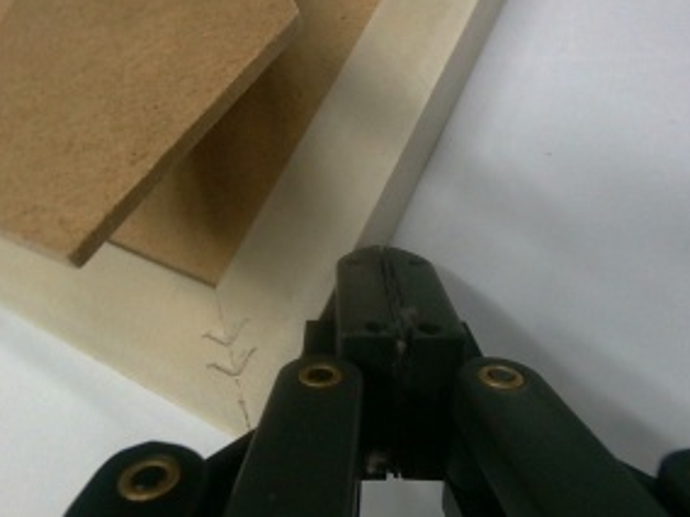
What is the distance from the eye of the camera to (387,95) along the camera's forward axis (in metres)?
0.132

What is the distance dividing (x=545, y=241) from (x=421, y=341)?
0.053m

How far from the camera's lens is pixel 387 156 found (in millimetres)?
120

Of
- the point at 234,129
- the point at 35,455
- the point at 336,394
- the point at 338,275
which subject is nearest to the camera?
the point at 336,394

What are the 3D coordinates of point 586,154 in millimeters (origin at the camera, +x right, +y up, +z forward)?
(55, 24, 122)

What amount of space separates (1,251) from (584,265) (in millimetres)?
152

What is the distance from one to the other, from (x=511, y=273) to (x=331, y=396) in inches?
2.38

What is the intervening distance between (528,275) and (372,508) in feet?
0.190

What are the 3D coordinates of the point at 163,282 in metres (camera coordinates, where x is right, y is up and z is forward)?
(-0.042, -0.006, 0.120)

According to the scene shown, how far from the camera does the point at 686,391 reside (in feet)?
0.320

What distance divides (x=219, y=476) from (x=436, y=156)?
0.081 meters

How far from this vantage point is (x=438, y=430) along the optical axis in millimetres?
80

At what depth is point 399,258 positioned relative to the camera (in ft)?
0.342

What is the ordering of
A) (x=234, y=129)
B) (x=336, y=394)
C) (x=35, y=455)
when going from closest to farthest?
(x=336, y=394) → (x=35, y=455) → (x=234, y=129)

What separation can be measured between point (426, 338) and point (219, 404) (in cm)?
4.3

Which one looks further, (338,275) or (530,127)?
(530,127)

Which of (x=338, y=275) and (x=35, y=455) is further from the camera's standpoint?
(x=35, y=455)

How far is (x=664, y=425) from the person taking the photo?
0.315ft

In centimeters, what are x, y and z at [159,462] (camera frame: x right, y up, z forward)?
(-2.1, -2.3, 5.9)

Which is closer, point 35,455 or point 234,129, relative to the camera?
point 35,455

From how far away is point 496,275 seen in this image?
11.4 centimetres

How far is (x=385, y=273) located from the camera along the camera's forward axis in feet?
0.311

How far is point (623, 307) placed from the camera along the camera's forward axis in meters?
0.106
